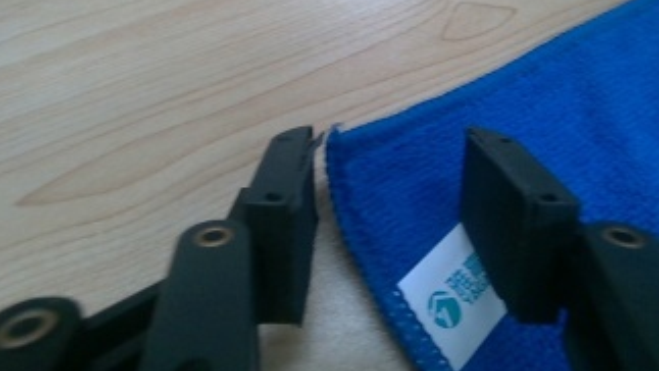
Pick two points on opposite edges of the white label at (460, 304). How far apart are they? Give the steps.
Real size: about 2.0 cm
Edges: (427, 254), (483, 338)
Size in the image = sqrt((483 - 427)^2 + (338 - 254)^2) = 101 px
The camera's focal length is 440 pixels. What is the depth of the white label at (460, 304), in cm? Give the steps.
Distance from the camera = focal length * real size / size in the image = 440 * 2.0 / 101 = 8.7 cm
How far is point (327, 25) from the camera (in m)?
0.144
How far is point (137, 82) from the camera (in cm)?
12.8
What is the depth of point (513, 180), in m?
0.074
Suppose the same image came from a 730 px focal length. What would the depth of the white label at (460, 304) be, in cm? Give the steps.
Distance from the camera = focal length * real size / size in the image = 730 * 2.0 / 101 = 14.5 cm
